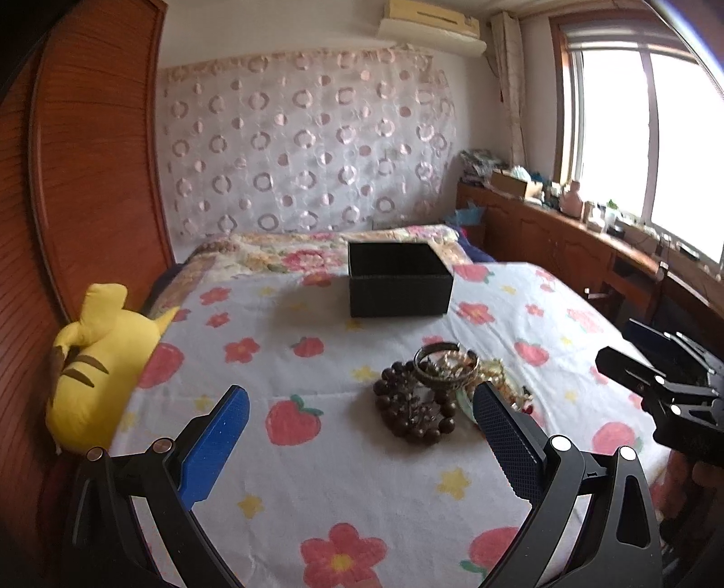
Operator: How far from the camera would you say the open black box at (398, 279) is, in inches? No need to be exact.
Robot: 13 inches
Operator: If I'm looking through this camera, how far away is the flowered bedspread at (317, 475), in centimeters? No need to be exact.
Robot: 18 centimeters
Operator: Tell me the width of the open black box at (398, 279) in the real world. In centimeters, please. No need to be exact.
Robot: 12 centimeters
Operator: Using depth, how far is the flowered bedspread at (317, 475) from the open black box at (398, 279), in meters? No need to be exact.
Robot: 0.22 meters
